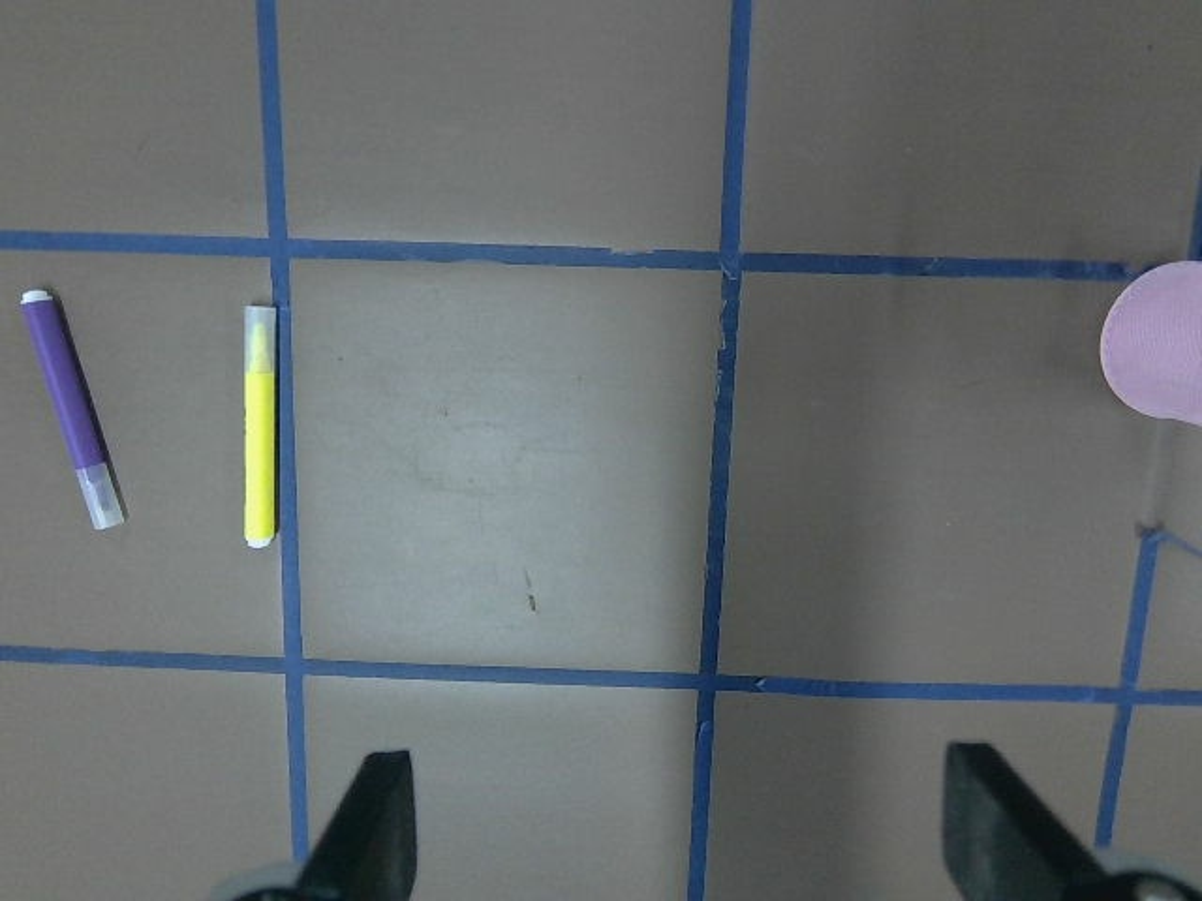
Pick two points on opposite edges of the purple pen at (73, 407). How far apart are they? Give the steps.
Physical size: about 13.4 cm
Opposite edges: (35, 289), (111, 525)
Size in pixels = sqrt((111 - 35)^2 + (525 - 289)^2) = 248 px
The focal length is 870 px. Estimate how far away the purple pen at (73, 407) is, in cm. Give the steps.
Distance from the camera = focal length * physical size / size in pixels = 870 * 13.4 / 248 = 47.0 cm
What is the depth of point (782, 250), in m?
0.457
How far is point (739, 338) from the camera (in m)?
0.466
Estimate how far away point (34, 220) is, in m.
0.459
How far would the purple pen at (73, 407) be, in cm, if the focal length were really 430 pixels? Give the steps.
Distance from the camera = focal length * physical size / size in pixels = 430 * 13.4 / 248 = 23.2 cm
